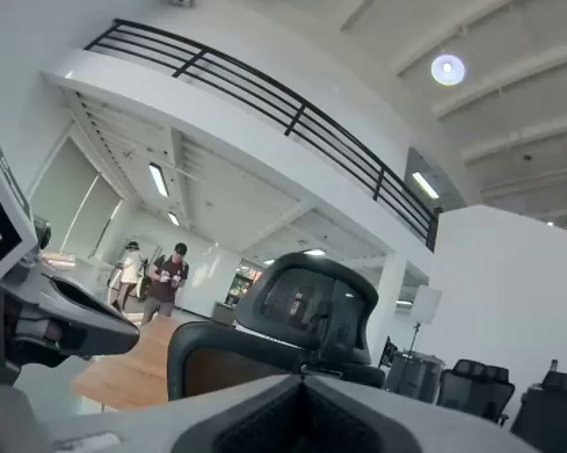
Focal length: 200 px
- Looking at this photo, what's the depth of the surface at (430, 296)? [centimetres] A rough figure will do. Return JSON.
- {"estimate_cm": 158}
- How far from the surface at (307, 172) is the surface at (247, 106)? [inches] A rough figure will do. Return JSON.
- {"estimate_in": 42}
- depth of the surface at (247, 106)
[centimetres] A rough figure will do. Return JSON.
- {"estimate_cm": 225}
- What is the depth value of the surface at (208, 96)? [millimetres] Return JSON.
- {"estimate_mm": 1862}
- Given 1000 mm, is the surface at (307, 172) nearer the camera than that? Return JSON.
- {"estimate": false}
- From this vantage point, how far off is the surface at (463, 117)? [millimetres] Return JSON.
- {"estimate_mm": 3419}
